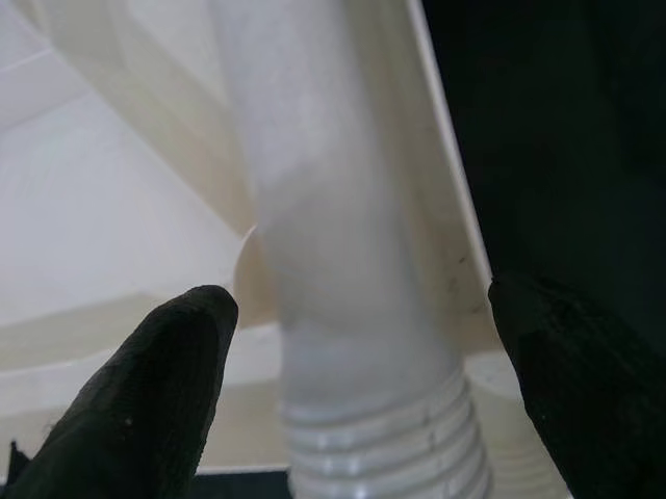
[request] is the surface at column 428, row 474 closer than 4.2 centimetres to the camera
1: Yes
2: No
[reply] 2
[request] how about the surface at column 349, row 161, is it farther than 5 centimetres from the camera
1: Yes
2: No
[reply] 1
[request] Could you estimate how far the surface at column 139, row 173 is from the camera?
1: 31.2 centimetres
2: 54.9 centimetres
3: 17.8 centimetres
4: 10.1 centimetres
[reply] 3
[request] Determine whether the surface at column 103, row 140 or the surface at column 631, row 177 is closer to the camera.
1: the surface at column 631, row 177
2: the surface at column 103, row 140
[reply] 1
[request] Using depth, how far is the surface at column 103, row 140 from the surface at column 603, row 205?
1: 10.1 centimetres
2: 19.1 centimetres
[reply] 2
[request] I want to know how far the surface at column 349, row 161 is from the surface at column 106, row 318.
1: 1.8 centimetres
2: 7.8 centimetres
3: 16.3 centimetres
4: 3.7 centimetres
[reply] 3
